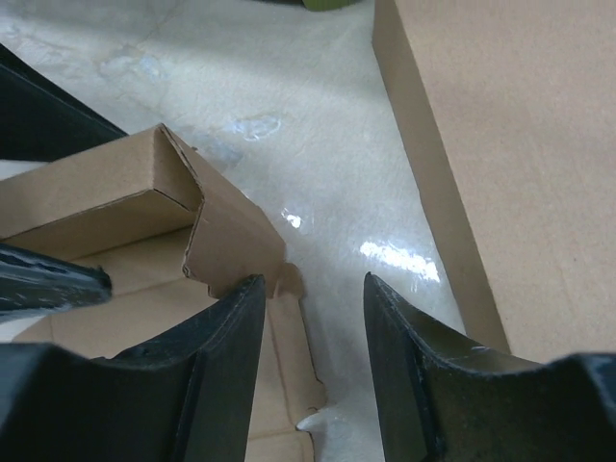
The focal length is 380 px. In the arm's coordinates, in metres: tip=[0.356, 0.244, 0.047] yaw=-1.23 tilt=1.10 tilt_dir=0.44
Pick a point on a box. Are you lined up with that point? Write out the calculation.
Box: at (118, 206)
Where the gripper would land if lowered straight down: (325, 288)
Offset right in the image ≈ -0.046 m
Offset up in the image ≈ 0.019 m
Image right, in the arm's axes = (cos(yaw), sin(yaw)) = (cos(-1.23), sin(-1.23)) = (0.334, -0.942)
Image up, in the arm's axes = (-sin(yaw), cos(yaw)) = (0.942, 0.334)
Move = offset right × image right + offset up × image up = -0.046 × (0.334, -0.942) + 0.019 × (0.942, 0.334) = (0.003, 0.050) m
New position = tip + move = (0.356, 0.244) + (0.003, 0.050) = (0.359, 0.294) m
Distance to move = √(0.003² + 0.050²) = 0.050 m
Lined up (within 0.02 m)? 0.050 ≥ 0.02, so no
